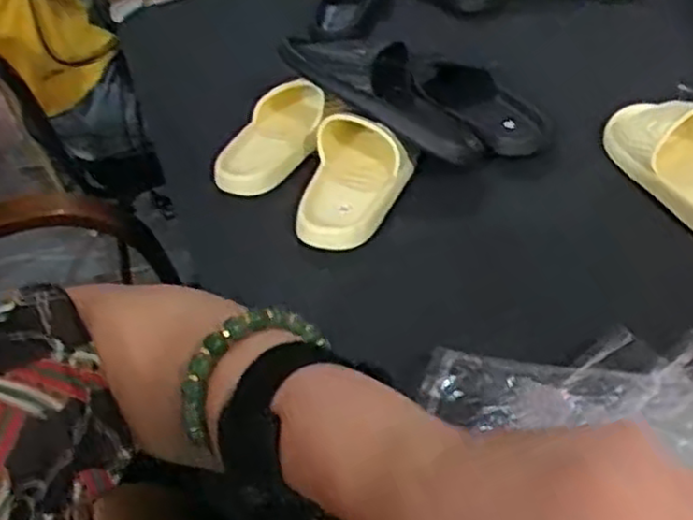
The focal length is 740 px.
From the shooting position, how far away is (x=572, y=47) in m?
1.094

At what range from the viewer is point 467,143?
79.9 centimetres

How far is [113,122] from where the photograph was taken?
4.836 ft

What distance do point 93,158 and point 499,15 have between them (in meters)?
0.903

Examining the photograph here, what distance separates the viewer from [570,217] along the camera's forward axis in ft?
2.381

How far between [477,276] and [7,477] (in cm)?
52.0

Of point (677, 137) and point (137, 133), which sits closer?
point (677, 137)

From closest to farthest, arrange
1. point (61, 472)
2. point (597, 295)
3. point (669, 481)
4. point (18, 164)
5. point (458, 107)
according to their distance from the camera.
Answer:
point (669, 481) < point (61, 472) < point (597, 295) < point (458, 107) < point (18, 164)

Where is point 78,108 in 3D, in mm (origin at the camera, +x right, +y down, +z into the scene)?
(-535, -303, 1468)

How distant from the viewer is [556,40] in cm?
109.5

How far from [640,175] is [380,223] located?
0.861ft

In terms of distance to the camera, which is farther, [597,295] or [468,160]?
[468,160]

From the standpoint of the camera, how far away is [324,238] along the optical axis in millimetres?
730

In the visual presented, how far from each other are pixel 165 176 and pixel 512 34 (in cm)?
79.8

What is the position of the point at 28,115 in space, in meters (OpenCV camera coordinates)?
(-0.681, -0.309, 1.578)

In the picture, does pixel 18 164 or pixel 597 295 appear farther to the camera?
pixel 18 164

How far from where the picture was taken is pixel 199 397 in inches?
11.79

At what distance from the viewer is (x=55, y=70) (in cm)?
146.1

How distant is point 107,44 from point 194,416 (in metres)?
1.340

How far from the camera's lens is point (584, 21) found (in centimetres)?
110.0

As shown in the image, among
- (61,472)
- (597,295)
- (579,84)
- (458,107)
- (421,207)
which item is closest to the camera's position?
(61,472)

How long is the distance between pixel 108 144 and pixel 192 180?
7.39 inches

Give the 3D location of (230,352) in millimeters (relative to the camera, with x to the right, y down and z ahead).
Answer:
(-47, 37, 298)
